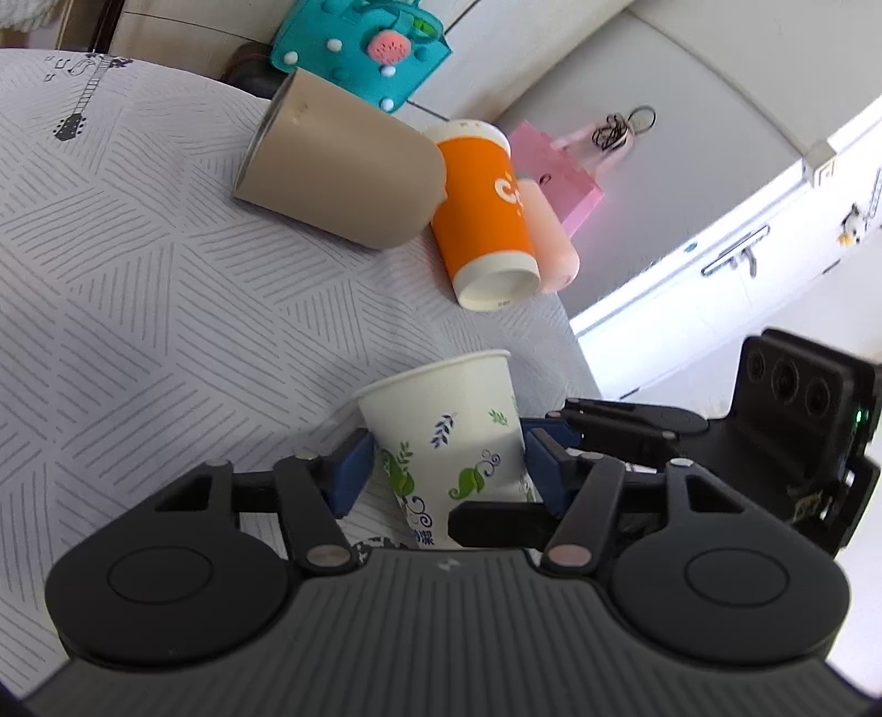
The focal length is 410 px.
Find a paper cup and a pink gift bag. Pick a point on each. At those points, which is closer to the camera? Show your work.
Paper cup: pixel (445, 424), depth ≈ 14.1 cm
Pink gift bag: pixel (571, 190), depth ≈ 84.0 cm
Comparison: 14.1 < 84.0
Closer: paper cup
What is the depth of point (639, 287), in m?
0.847
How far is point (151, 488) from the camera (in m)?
0.106
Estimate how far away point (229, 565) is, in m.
0.052
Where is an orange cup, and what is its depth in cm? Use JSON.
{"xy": [479, 228], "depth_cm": 26.1}
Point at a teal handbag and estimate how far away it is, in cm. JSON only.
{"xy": [378, 51], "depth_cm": 56.1}
